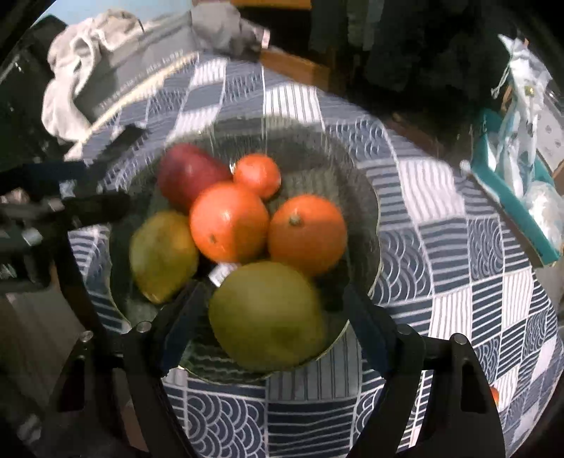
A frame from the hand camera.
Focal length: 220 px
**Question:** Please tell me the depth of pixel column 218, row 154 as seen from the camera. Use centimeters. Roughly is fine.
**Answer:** Maybe 26 cm.

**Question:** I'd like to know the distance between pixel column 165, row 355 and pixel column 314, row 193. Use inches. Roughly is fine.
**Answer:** Approximately 8 in.

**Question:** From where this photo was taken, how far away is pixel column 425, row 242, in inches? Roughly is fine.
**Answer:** Around 7 in.

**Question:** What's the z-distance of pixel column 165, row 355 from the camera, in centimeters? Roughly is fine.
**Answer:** Looks like 6 cm.

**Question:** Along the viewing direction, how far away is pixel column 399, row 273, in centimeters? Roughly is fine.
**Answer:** Maybe 16 cm.

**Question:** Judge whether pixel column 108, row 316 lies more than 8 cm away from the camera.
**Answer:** Yes

